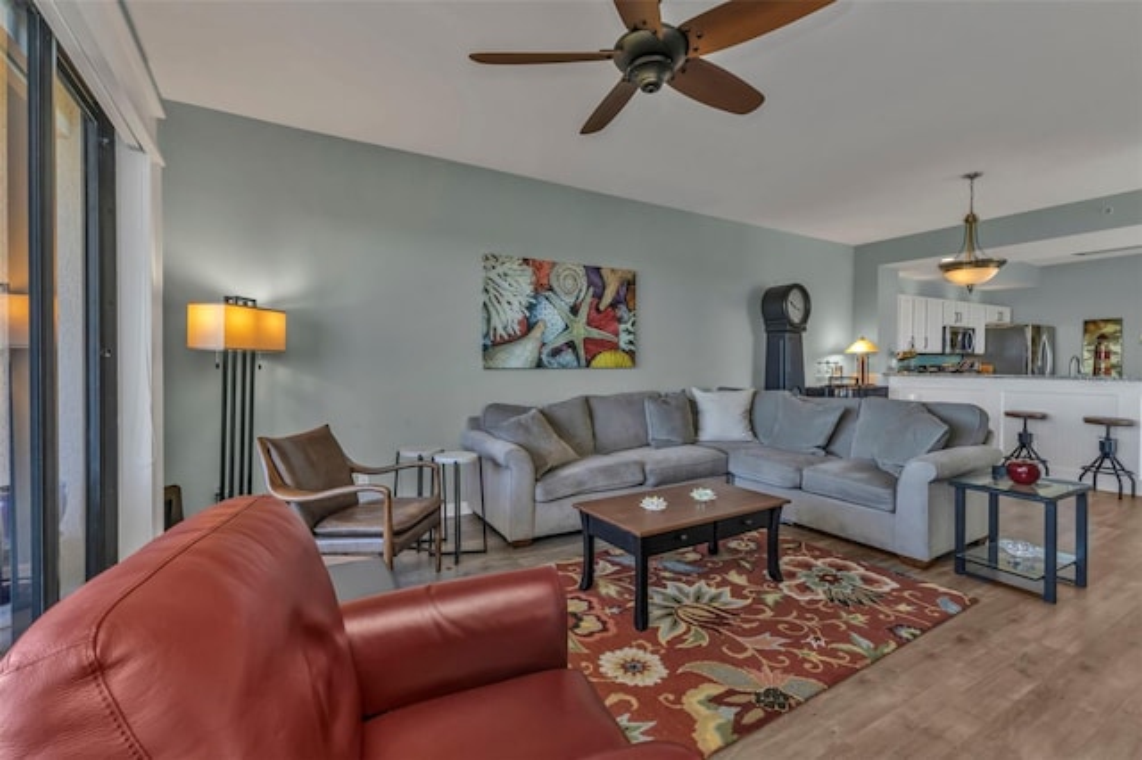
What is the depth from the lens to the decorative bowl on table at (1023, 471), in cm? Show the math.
Opposite edges: (1006, 472), (1041, 472)
True size across the view: about 18.2 cm
Apparent size = 1041 - 1006 = 35 px
Focal length: about 550 px
Depth = focal length * true size / apparent size = 550 * 18.2 / 35 = 286.0 cm
